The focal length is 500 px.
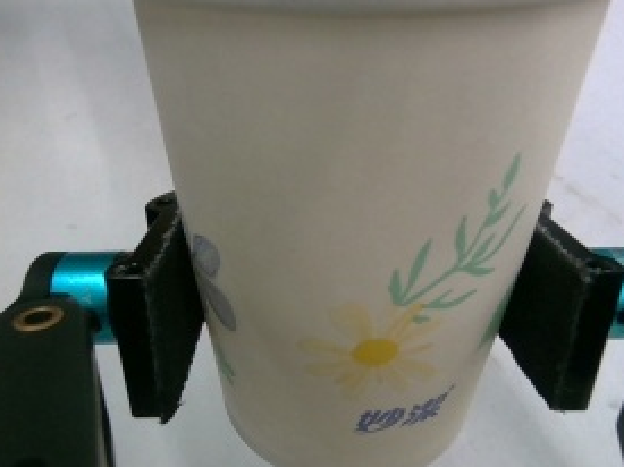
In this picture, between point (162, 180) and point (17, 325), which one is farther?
point (162, 180)

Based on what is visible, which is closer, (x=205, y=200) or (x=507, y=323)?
(x=205, y=200)

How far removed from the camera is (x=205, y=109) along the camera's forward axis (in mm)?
61

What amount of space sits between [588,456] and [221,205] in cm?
15.9

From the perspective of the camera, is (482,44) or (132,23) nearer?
(482,44)

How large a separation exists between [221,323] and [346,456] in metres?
0.03

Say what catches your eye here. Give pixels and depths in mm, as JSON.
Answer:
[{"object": "flowered paper cup", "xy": [368, 205], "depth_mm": 61}]

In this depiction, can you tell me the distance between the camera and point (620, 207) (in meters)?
0.23

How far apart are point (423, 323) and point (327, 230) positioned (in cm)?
2.3

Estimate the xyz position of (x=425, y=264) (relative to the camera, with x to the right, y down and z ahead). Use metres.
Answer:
(0.015, 0.004, 0.067)

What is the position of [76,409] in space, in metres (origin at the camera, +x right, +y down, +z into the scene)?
(-0.025, 0.019, 0.052)

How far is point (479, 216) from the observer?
6.6 cm

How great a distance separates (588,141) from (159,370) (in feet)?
0.86

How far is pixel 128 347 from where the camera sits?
7.6cm

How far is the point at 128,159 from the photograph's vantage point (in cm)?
23.4

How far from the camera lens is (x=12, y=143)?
23.6 cm

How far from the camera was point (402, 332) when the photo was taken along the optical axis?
7.4cm

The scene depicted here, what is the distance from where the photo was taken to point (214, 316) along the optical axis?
0.09 meters
